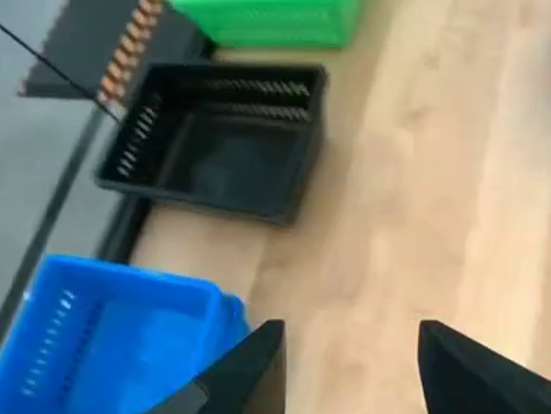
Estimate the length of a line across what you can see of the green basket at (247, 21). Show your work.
Actual size ≈ 13.6 cm
Edges: (195, 21), (355, 21)
Size in pixels = 355 - 195 = 160 px
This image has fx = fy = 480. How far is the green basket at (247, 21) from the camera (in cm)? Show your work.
Depth = focal length * actual size / size in pixels = 480 * 13.6 / 160 = 40.8 cm
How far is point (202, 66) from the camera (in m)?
0.347
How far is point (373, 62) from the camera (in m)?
0.382
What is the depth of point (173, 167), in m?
0.392
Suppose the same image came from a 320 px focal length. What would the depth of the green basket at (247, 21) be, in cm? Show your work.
Depth = focal length * actual size / size in pixels = 320 * 13.6 / 160 = 27.2 cm
